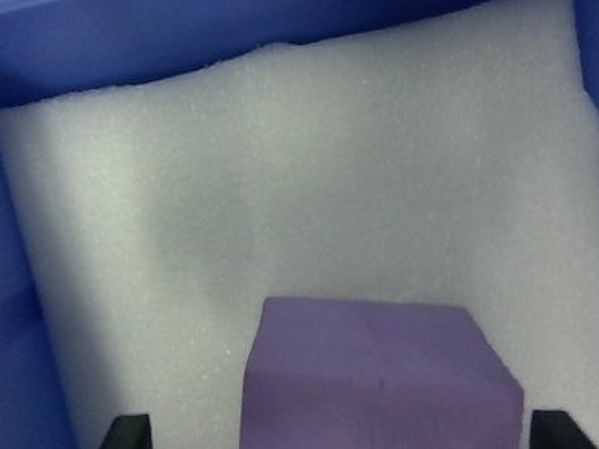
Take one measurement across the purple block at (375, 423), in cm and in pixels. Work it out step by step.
Actual size ≈ 5.8 cm
Endpoints: (242, 422), (521, 426)
Size in pixels = √((521 − 242)² + (426 − 422)²) = 279 px
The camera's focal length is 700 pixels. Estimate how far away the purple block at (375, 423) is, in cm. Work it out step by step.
Depth = focal length × actual size / size in pixels = 700 × 5.8 / 279 = 14.6 cm
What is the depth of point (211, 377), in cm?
21.2
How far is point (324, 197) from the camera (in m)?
0.20
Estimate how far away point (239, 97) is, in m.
0.20
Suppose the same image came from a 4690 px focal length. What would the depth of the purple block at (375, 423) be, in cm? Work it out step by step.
Depth = focal length × actual size / size in pixels = 4690 × 5.8 / 279 = 97.5 cm
